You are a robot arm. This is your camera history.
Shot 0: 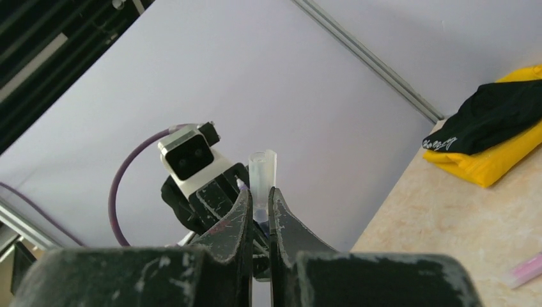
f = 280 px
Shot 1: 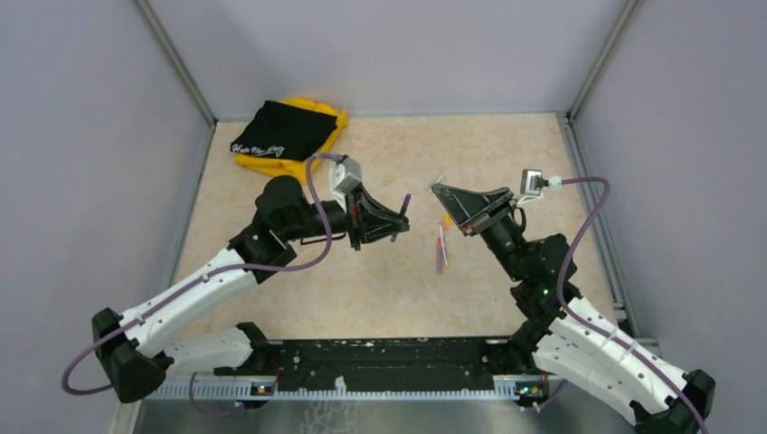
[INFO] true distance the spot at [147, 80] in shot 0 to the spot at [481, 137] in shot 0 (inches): 33
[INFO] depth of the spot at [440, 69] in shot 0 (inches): 30
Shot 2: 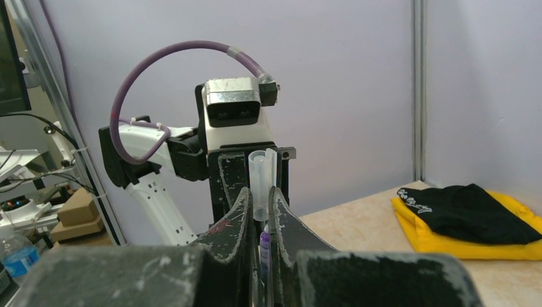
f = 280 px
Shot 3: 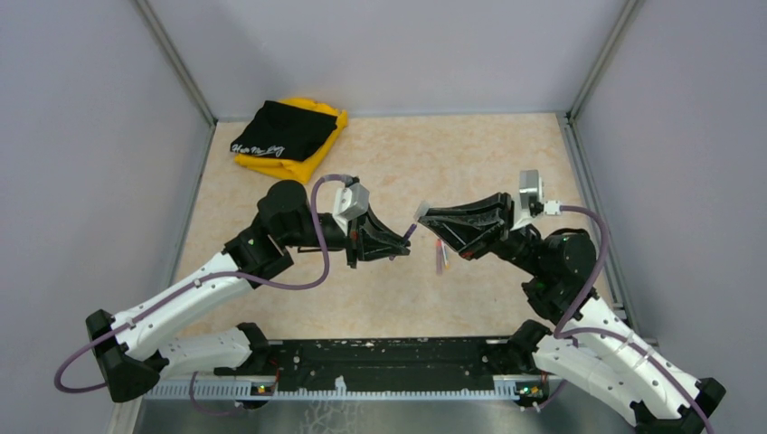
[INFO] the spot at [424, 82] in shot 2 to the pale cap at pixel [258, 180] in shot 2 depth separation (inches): 29
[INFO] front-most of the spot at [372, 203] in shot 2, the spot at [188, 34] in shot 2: spot at [188, 34] in shot 2
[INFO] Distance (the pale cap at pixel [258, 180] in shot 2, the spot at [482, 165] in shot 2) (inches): 34
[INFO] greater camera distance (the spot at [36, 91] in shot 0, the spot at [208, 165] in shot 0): spot at [36, 91] in shot 0
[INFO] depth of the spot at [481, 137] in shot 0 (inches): 21
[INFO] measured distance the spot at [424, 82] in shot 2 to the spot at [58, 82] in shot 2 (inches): 41
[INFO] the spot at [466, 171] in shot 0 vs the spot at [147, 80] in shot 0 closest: spot at [466, 171] in shot 0
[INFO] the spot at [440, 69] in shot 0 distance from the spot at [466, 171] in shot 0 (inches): 14
